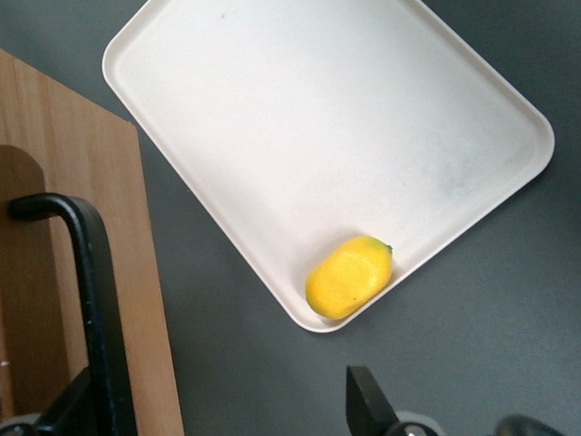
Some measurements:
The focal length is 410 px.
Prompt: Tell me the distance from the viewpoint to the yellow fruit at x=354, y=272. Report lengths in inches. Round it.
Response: 13 in

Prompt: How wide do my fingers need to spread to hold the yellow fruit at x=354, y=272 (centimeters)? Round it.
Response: 5 cm

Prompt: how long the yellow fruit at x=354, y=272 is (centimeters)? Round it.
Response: 8 cm

